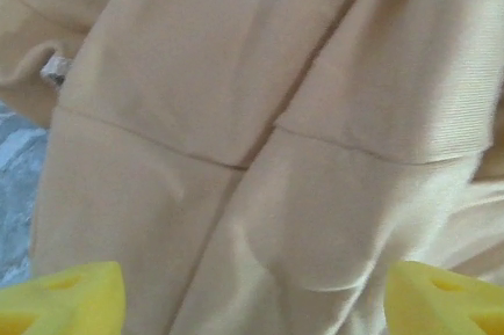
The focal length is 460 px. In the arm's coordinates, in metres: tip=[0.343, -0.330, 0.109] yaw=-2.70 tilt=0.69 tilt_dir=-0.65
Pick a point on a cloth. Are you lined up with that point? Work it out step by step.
Cloth: pixel (346, 75)
Going straight down, the gripper lands at: (291, 266)
Gap right in the image ≈ 0.016 m
Gap up in the image ≈ 0.049 m
Image right, in the arm's axes = (cos(yaw), sin(yaw)) = (cos(-2.70), sin(-2.70)) = (-0.904, -0.427)
Image up, in the arm's axes = (-sin(yaw), cos(yaw)) = (0.427, -0.904)
Move = gap right × image right + gap up × image up = 0.016 × (-0.904, -0.427) + 0.049 × (0.427, -0.904) = (0.006, -0.051) m
Goal = tip + move = (0.343, -0.330) + (0.006, -0.051) = (0.349, -0.381) m
Length of the move = √(0.006² + (-0.051)²) = 0.051 m
Lined up (within 0.02 m)? 0.051 ≥ 0.02, so no
